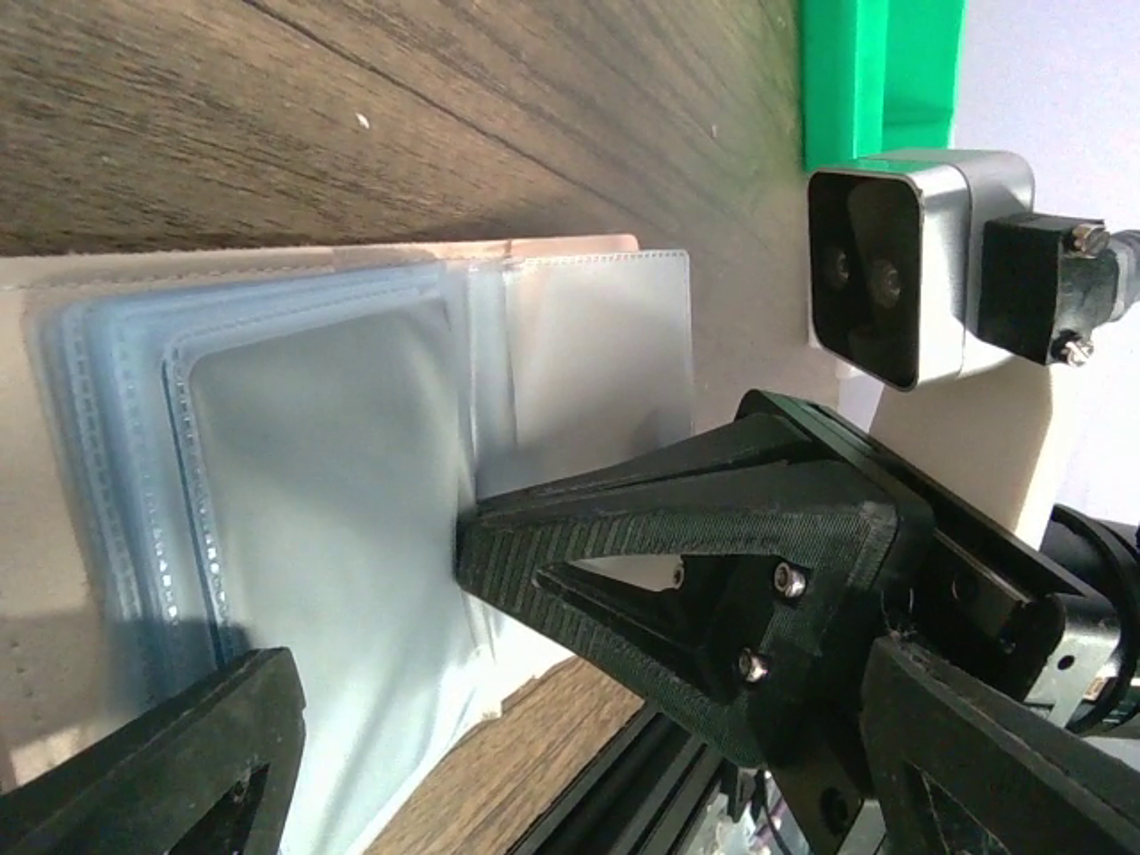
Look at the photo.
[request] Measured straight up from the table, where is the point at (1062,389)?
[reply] 11.1 centimeters
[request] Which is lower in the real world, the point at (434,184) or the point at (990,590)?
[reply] the point at (434,184)
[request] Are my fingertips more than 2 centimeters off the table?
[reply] yes
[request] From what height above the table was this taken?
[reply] 9.1 centimeters
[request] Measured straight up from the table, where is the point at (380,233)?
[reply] 0.0 centimeters
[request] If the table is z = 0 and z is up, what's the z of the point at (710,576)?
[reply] 4.8 centimeters
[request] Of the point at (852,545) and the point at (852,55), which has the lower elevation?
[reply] the point at (852,55)
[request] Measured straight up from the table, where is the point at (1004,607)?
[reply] 10.4 centimeters
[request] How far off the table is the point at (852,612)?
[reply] 8.0 centimeters
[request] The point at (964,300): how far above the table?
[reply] 9.3 centimeters
